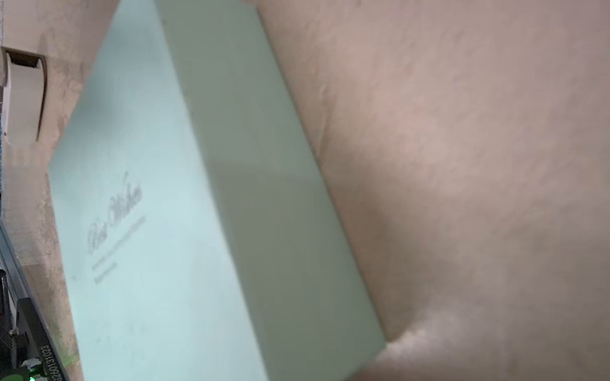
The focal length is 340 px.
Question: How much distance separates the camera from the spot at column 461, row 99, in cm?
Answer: 7.1 cm

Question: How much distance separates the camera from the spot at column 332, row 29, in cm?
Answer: 8.6 cm

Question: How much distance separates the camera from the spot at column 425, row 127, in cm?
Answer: 7.4 cm

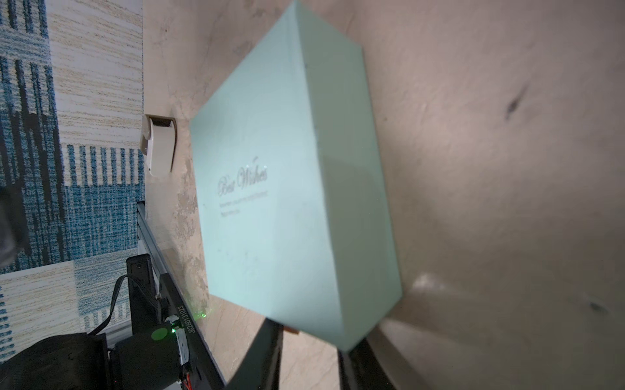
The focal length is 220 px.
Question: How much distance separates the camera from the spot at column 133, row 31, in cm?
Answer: 37.6 cm

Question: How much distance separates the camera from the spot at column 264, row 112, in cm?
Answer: 7.7 cm

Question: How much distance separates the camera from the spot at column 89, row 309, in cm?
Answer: 46.5 cm

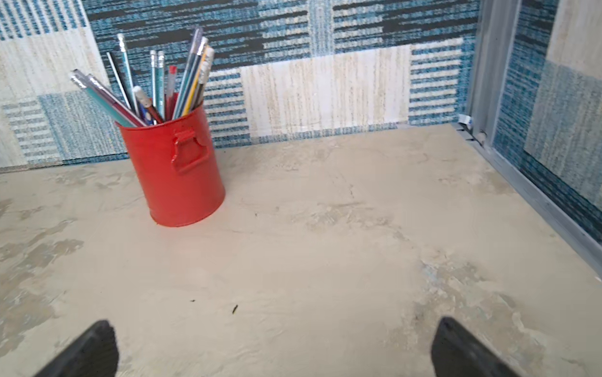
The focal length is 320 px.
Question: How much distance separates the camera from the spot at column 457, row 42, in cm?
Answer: 47.5 cm

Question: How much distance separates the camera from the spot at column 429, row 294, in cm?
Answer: 28.6 cm

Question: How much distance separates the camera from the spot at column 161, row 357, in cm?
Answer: 25.1 cm

